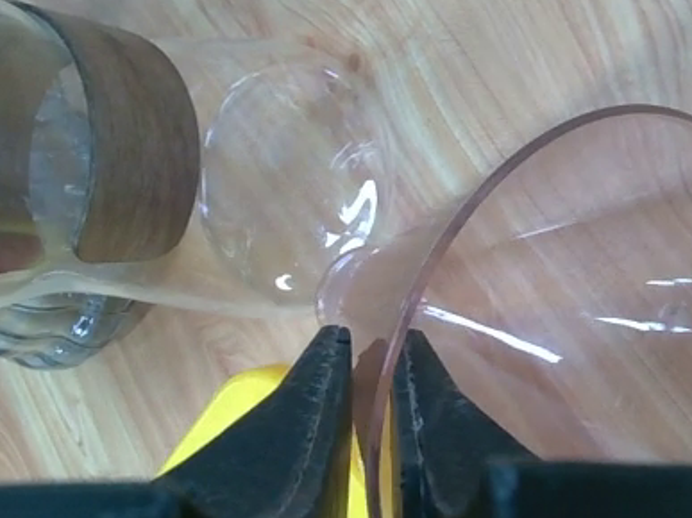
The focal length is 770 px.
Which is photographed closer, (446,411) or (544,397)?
(446,411)

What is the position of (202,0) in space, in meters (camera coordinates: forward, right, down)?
(0.282, -0.052, -0.095)

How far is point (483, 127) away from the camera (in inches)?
8.68

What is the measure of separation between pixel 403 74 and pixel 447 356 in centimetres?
8.7

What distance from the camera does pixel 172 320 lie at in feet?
0.971

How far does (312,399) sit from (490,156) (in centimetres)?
13.2

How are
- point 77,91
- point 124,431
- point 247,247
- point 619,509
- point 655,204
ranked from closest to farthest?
point 619,509 < point 77,91 < point 655,204 < point 247,247 < point 124,431

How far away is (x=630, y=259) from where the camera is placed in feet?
0.642

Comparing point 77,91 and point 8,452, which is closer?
point 77,91

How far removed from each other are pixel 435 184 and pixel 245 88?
8.3 cm

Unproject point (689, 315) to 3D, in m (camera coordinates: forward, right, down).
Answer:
(0.188, 0.086, 0.014)

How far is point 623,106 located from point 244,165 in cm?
13.0

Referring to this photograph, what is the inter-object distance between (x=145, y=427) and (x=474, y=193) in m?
0.169

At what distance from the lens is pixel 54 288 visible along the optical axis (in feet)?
0.562

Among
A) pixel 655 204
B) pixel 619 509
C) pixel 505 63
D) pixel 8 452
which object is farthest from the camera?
pixel 8 452

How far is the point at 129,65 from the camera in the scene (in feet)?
0.561

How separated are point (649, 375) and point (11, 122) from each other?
0.159 meters

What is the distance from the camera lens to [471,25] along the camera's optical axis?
8.72 inches

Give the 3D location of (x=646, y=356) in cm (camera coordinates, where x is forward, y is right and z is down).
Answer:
(19.4, 7.7, 2.5)

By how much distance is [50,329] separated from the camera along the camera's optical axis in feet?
0.929

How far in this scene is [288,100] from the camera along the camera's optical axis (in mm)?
260

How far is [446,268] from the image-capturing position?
224mm
